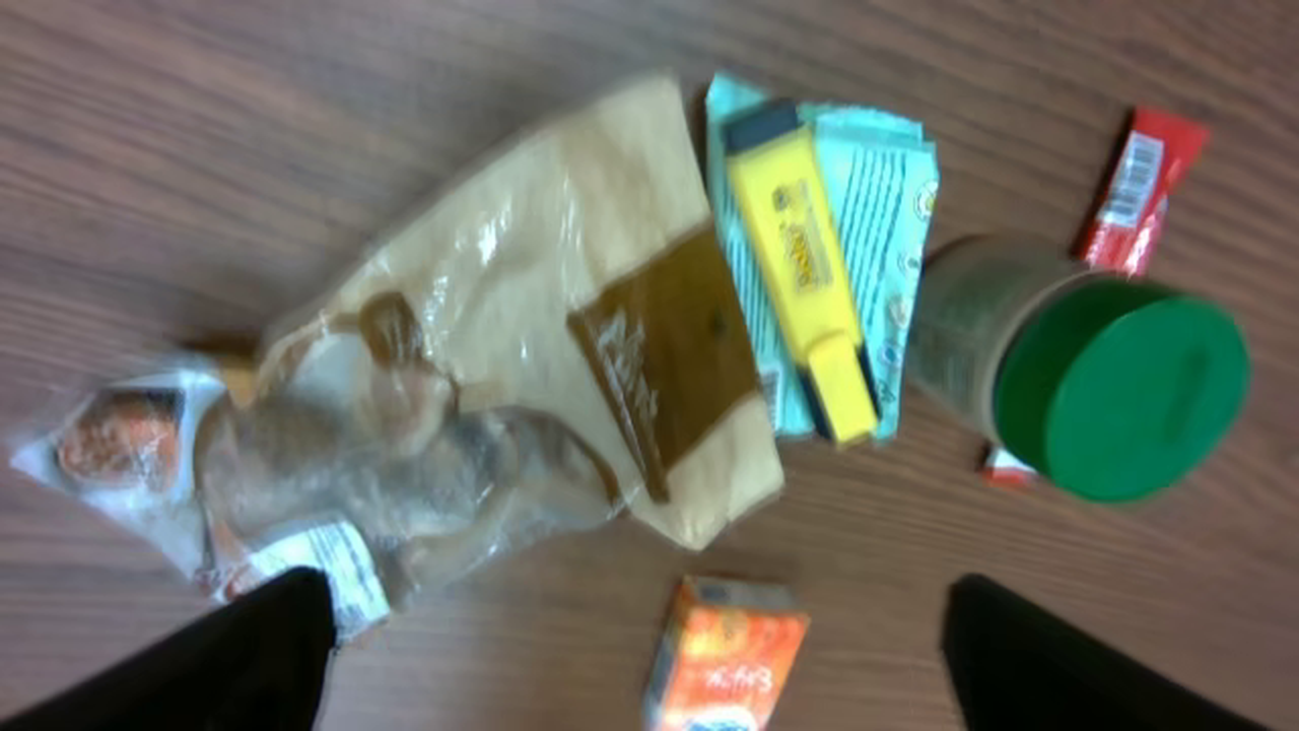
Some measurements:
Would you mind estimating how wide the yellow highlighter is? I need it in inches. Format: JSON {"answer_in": 1.0}
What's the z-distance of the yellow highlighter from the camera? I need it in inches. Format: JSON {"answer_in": 7.5}
